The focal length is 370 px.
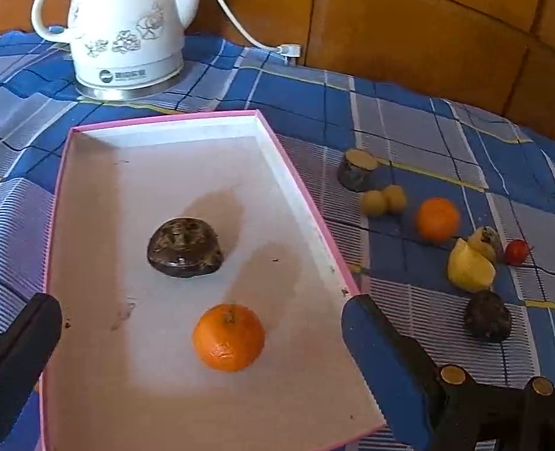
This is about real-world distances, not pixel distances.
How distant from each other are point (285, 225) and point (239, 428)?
158 mm

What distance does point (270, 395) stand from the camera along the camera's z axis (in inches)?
7.77

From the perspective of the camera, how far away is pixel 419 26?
0.481 meters

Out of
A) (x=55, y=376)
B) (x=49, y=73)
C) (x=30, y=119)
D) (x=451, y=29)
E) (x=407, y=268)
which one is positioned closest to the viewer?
(x=55, y=376)

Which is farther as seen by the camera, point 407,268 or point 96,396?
point 407,268

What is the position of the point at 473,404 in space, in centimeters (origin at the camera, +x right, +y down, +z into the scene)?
(4.6, 4.0, 6.6)

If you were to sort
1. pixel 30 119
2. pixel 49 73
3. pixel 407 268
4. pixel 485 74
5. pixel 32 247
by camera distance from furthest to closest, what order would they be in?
pixel 485 74 > pixel 49 73 > pixel 30 119 > pixel 407 268 > pixel 32 247

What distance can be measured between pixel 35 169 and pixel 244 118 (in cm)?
20.7

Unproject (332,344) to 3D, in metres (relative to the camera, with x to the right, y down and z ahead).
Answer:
(0.038, 0.076, 0.227)

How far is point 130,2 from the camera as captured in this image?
0.319m

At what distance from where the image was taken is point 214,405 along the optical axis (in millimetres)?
187

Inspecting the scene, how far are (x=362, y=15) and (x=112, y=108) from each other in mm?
396

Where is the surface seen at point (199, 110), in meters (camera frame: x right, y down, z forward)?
(-0.085, -0.128, 0.384)

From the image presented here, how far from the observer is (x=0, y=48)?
1.578 feet

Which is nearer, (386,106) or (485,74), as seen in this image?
(386,106)

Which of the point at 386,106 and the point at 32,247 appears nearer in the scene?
the point at 32,247

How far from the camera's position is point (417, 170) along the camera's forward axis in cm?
38.8

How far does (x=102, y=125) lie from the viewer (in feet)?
0.986

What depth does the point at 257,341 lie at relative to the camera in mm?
191

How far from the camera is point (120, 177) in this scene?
0.961 feet

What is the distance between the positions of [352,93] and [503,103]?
0.323 m

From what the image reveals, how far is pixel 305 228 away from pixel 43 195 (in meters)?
0.218

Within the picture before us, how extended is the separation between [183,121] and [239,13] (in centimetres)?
28.8
